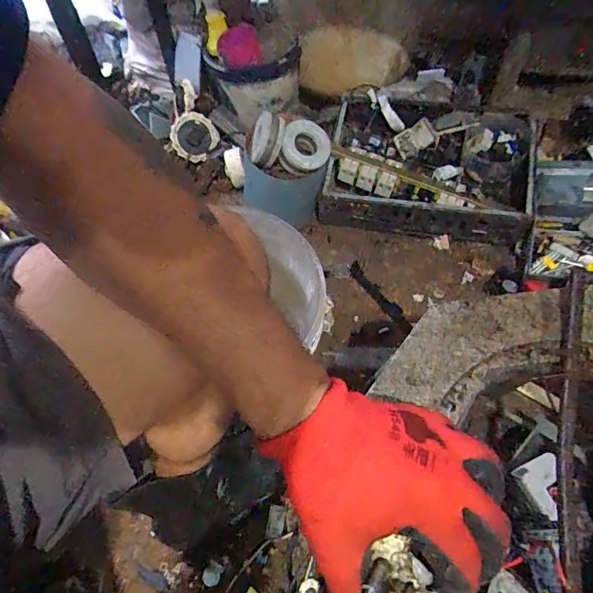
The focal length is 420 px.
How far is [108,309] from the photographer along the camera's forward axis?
29.9 cm

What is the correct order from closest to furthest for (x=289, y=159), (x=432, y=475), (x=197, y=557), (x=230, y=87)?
(x=432, y=475), (x=197, y=557), (x=289, y=159), (x=230, y=87)

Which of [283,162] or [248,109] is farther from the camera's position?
[248,109]

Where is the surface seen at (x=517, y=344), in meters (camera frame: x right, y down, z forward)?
(0.202, 0.044, 0.385)

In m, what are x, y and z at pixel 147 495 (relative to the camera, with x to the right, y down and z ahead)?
(-0.235, 0.314, 0.643)

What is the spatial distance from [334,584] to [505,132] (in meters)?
1.016

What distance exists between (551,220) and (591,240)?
8.0 cm

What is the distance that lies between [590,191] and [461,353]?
67.7 cm

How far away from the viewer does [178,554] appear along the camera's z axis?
1.995 feet

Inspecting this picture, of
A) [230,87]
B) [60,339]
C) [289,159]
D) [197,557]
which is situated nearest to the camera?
[60,339]

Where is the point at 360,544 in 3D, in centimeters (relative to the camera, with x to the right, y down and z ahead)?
(3.4, 13.2, 21.9)

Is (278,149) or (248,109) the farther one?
(248,109)

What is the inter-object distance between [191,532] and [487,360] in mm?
508

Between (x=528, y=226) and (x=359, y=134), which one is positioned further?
(x=359, y=134)

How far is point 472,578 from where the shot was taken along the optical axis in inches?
8.41

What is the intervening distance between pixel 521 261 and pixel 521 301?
1.722 ft

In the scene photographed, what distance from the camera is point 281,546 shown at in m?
0.591

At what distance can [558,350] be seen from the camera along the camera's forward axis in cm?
37.1

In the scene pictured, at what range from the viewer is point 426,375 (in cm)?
36.9

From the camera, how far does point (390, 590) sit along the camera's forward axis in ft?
0.769

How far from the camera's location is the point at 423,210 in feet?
2.833

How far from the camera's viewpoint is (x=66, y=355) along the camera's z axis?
0.287 metres

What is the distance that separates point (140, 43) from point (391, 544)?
1.165 m
